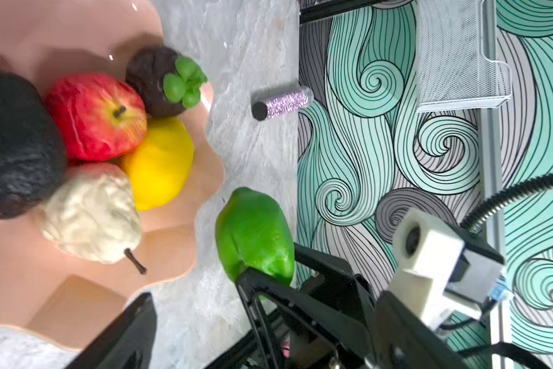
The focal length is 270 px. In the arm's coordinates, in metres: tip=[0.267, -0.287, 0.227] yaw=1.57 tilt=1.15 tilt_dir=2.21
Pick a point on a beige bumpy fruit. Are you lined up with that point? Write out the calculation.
Beige bumpy fruit: pixel (89, 213)
Going straight down, the gripper lands at: (17, 245)
Gap right in the image: about 0.020 m
Gap up in the image: about 0.020 m
Image right, in the arm's axes = (cos(yaw), sin(yaw)) = (cos(1.57), sin(1.57)) = (0.001, 1.000)
Image up, in the arm's axes = (-sin(yaw), cos(yaw)) = (-1.000, 0.001)
Move = gap right * image right + gap up * image up = 0.020 * (0.001, 1.000) + 0.020 * (-1.000, 0.001) = (-0.020, 0.020) m
Goal = tip + move = (0.267, -0.287) + (-0.020, 0.020) = (0.247, -0.267) m
Distance to move = sqrt((-0.020)^2 + 0.020^2) = 0.028 m
Lined up (within 0.02 m)? 0.028 >= 0.02, so no
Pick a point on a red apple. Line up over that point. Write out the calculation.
Red apple: pixel (99, 118)
Going straight down, the gripper lands at: (17, 245)
Gap right in the image: about 0.022 m
Gap up in the image: about 0.082 m
Image right, in the arm's axes = (cos(yaw), sin(yaw)) = (cos(1.57), sin(1.57)) = (0.001, 1.000)
Image up, in the arm's axes = (-sin(yaw), cos(yaw)) = (-1.000, 0.001)
Move = gap right * image right + gap up * image up = 0.022 * (0.001, 1.000) + 0.082 * (-1.000, 0.001) = (-0.082, 0.022) m
Goal = tip + move = (0.267, -0.287) + (-0.082, 0.022) = (0.185, -0.265) m
Distance to move = sqrt((-0.082)^2 + 0.022^2) = 0.085 m
Lined up before moving (within 0.02 m)? 0.085 >= 0.02, so no
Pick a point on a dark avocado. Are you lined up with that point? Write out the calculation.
Dark avocado: pixel (3, 147)
Going straight down, the gripper lands at: (17, 245)
Gap right in the image: about -0.027 m
Gap up in the image: about 0.058 m
Image right, in the arm's axes = (cos(yaw), sin(yaw)) = (cos(1.57), sin(1.57)) = (0.001, 1.000)
Image up, in the arm's axes = (-sin(yaw), cos(yaw)) = (-1.000, 0.001)
Move = gap right * image right + gap up * image up = -0.027 * (0.001, 1.000) + 0.058 * (-1.000, 0.001) = (-0.058, -0.027) m
Goal = tip + move = (0.267, -0.287) + (-0.058, -0.027) = (0.209, -0.314) m
Distance to move = sqrt((-0.058)^2 + (-0.027)^2) = 0.064 m
Lined up (within 0.02 m)? 0.064 >= 0.02, so no
